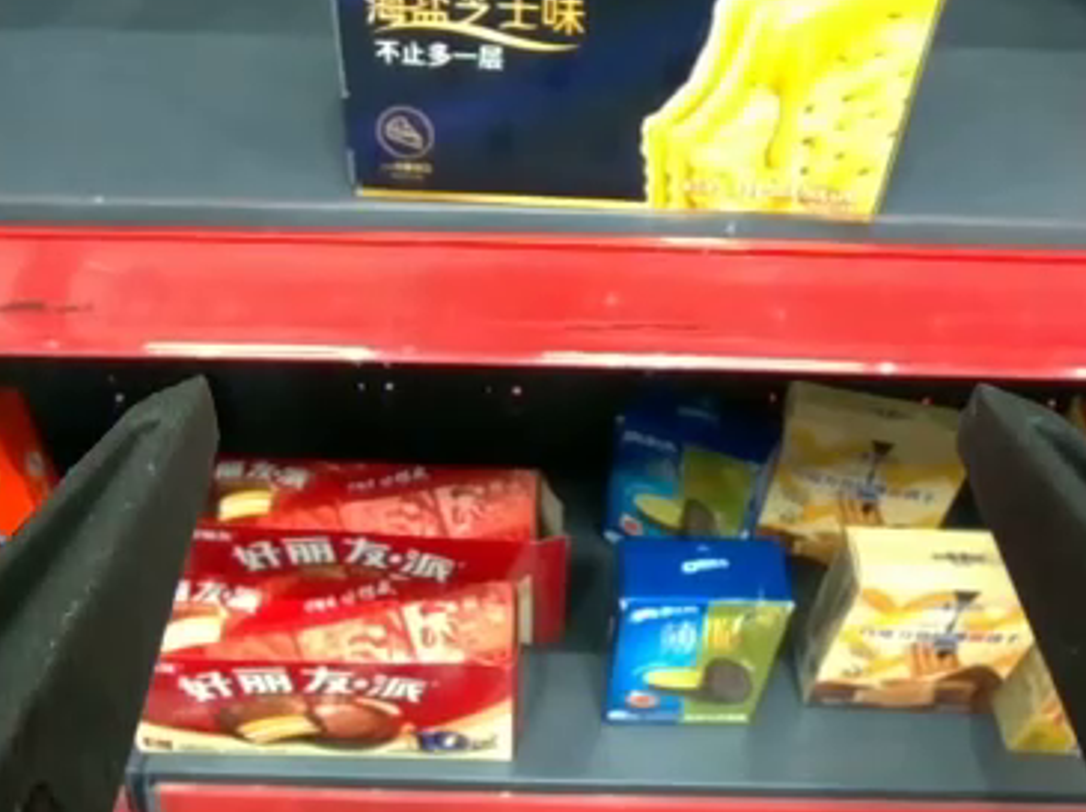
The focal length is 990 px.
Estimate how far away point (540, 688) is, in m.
0.61
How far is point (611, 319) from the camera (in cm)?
27.9
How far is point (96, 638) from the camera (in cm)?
8.9
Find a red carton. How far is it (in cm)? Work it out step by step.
Position in the image: (340, 635)
Endpoints: (332, 751), (340, 534)
Apparent size = √((340 − 332)² + (751 − 534)²) = 217 px
Physical size ≈ 12.3 cm
Depth = focal length × physical size ÷ apparent size = 990 × 12.3 ÷ 217 = 56.1 cm
